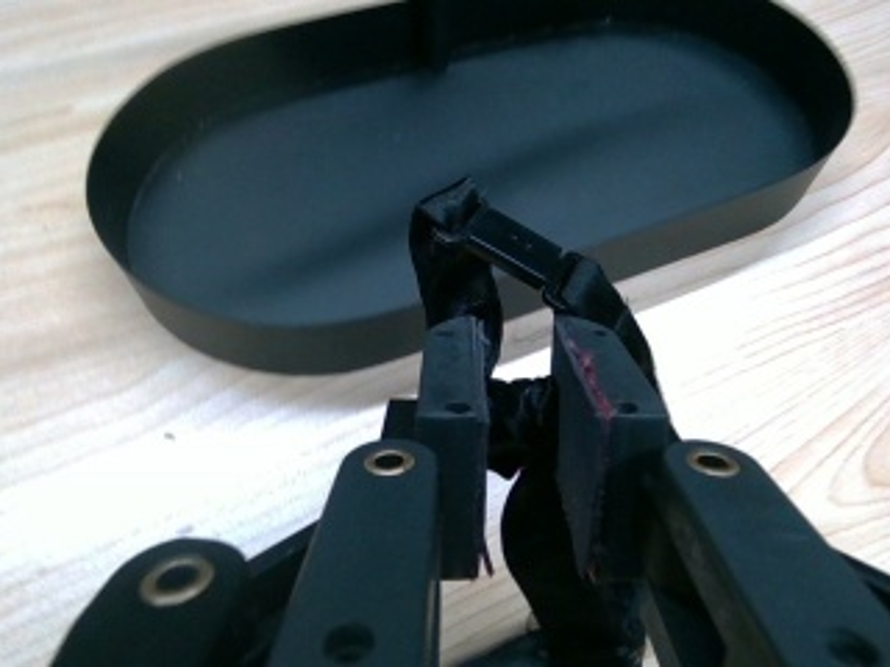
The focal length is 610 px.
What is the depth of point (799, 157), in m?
0.257
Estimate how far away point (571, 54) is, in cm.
29.4
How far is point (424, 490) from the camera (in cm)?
6.7
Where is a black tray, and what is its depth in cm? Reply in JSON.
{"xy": [641, 118], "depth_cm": 26.8}
